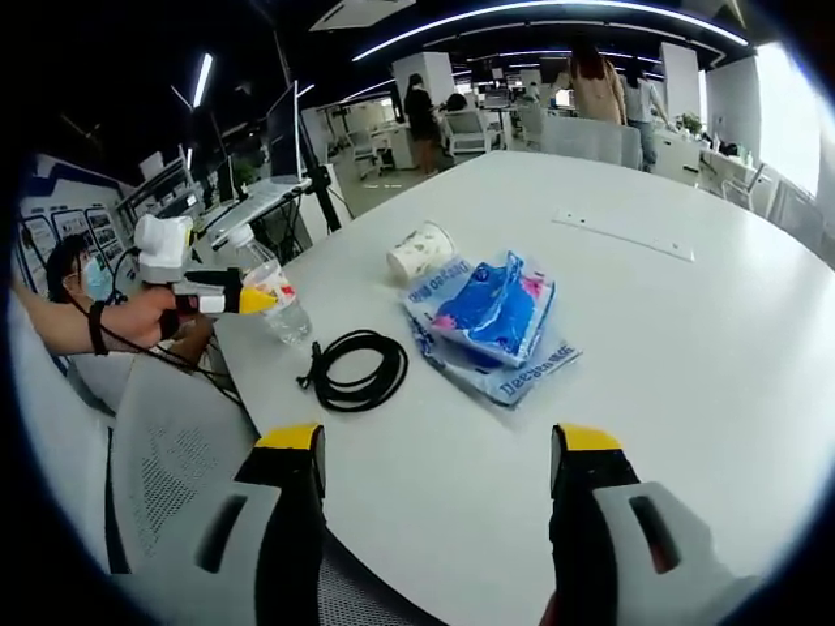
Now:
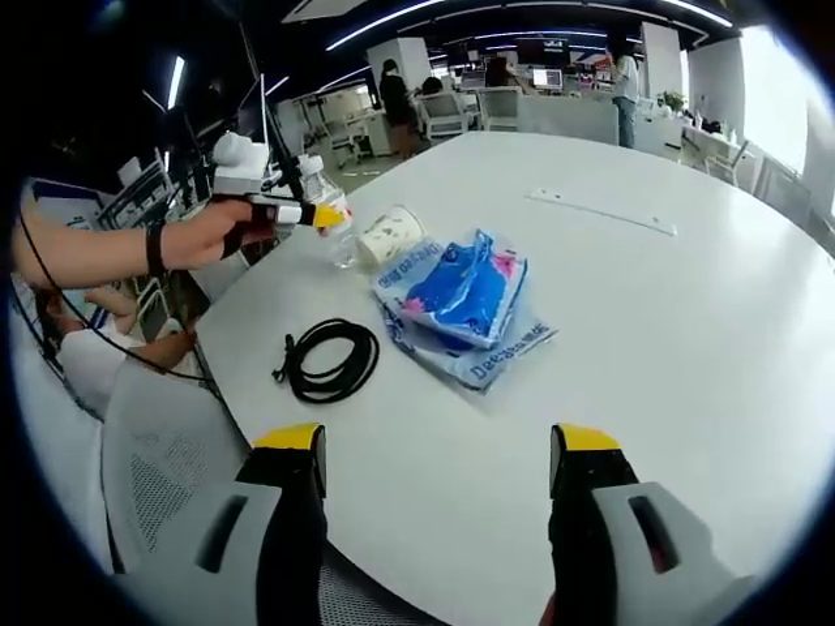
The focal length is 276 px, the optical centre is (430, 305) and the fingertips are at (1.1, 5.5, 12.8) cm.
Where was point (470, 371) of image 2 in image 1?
[499, 387]
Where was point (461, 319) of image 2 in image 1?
[492, 337]
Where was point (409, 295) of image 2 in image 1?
[439, 311]
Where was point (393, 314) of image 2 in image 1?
[423, 329]
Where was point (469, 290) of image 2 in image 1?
[500, 310]
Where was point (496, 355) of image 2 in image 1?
[525, 373]
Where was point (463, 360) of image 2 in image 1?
[492, 377]
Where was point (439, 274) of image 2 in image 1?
[469, 292]
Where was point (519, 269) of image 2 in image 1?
[547, 291]
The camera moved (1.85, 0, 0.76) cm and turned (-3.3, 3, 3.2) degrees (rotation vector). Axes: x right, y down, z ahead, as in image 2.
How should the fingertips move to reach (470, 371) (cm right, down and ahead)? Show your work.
Match in image 1: (499, 387)
Lens distortion: too large to triangulate
Depth by eye ~ 22.4 cm
Right of the camera ~ 3.4 cm
Down from the camera ~ 5.5 cm
Offset = (right, down, depth) - fingertips = (3.4, 5.5, 22.4) - (1.1, 5.5, 12.8) = (2.3, 0.0, 9.6) cm
Between the fingers? no
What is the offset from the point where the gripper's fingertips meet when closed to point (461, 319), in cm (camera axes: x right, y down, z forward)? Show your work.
Match in image 1: (492, 337)
Lens distortion: too large to triangulate
Depth by eye ~ 25.4 cm
Right of the camera = (x - centre x) * depth / focal length = (461 - 430) * 25.4 / 276 = 2.9 cm
Down from the camera = (y - centre y) * depth / focal length = (319 - 305) * 25.4 / 276 = 1.3 cm
Offset = (right, down, depth) - fingertips = (2.9, 1.3, 25.4) - (1.1, 5.5, 12.8) = (1.8, -4.2, 12.6) cm
Between the fingers? no
